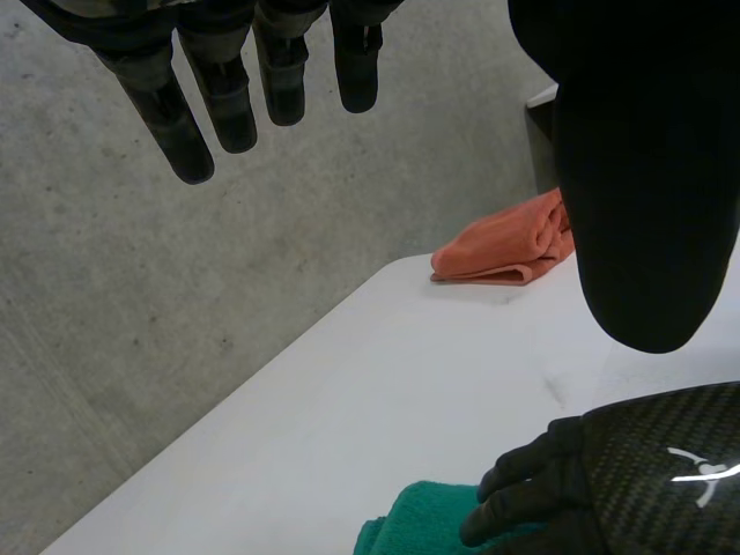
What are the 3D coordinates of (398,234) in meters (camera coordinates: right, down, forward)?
(0.064, -0.112, 1.074)

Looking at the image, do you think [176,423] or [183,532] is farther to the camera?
[176,423]

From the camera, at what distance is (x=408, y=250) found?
109.8 cm

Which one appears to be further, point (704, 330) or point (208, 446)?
point (208, 446)

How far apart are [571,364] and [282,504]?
0.31 metres

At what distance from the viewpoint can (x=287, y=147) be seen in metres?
0.86

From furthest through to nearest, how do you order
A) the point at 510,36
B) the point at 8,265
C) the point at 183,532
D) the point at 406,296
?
the point at 510,36, the point at 406,296, the point at 8,265, the point at 183,532

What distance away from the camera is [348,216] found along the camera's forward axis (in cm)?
96.1

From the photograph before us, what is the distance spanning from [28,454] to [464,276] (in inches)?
24.61

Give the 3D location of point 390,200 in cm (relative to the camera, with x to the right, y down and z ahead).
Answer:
(4.5, -18.9, 106.3)

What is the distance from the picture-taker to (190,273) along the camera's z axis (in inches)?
27.68

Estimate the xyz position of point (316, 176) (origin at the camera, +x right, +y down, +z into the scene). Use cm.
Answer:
(-10.9, -20.9, 90.4)

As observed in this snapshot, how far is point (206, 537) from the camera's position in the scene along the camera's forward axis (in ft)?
1.41

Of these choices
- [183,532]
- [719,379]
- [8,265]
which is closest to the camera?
[719,379]

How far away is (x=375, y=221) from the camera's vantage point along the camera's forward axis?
1.02 metres

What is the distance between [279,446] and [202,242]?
36.2cm

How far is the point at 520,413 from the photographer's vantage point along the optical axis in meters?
0.41

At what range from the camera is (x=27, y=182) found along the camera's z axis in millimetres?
562

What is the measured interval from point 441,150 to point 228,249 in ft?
2.33

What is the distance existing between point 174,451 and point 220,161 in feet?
1.50

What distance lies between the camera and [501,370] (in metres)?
0.48

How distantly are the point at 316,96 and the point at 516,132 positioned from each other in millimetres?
922

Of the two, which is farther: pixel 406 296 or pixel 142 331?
pixel 406 296
